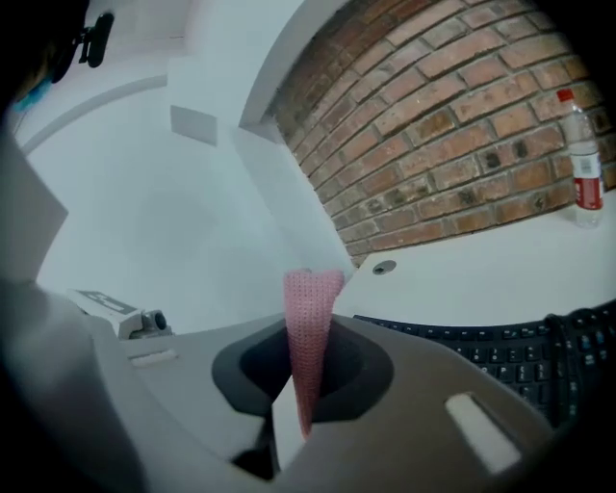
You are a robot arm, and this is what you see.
Question: Need depth of point <188, 264> from the camera. (in centimeters)
Answer: 41.7

Question: What is the depth value of point <327, 156> in centimeters?
Answer: 43.4

Question: Guess how far the pink cloth seen at <308, 338> is from the lens. (in centimeters)
Answer: 7.2

Question: the depth at point <384, 249> in centimeters?
Answer: 44.9

Question: In this photo, does point <245, 259> lie less than 90 cm from the point the shot was taken from?
Answer: Yes.

Question: Let me know the depth of point <186, 219>. (in centimeters)
Answer: 43.4

Question: Say the depth of point <280, 193>. (in centimeters)
Answer: 48.7

Question: In three-dimensional space, how far apart are point <327, 156> and the pink cloth seen at <308, 338> in centimeters?
Answer: 49.8

